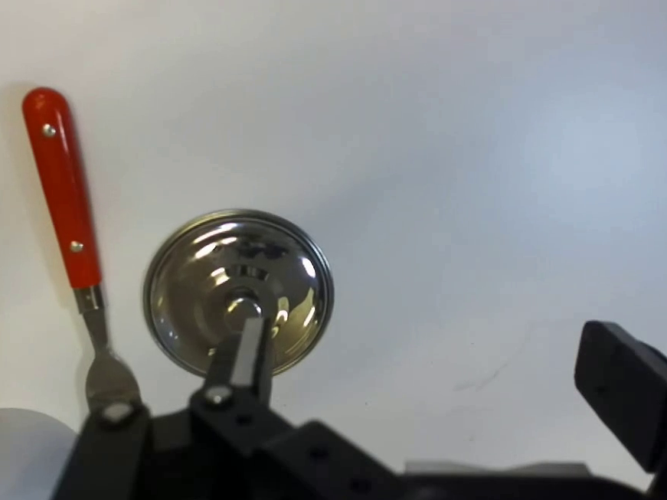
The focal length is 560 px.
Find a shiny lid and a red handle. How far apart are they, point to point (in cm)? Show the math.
Shiny lid: pixel (240, 269), depth: about 26.5 cm
Red handle: pixel (52, 135), depth: about 23.1 cm
Difference across the image: about 9.1 cm
Depth difference = 26.5 - 23.1 = 3.4 cm
Total distance = sqrt(difference across the image^2 + depth difference^2) = sqrt(9.1^2 + 3.4^2) = 9.7 cm
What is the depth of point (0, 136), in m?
0.241
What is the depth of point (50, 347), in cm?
27.7
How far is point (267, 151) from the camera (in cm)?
25.8
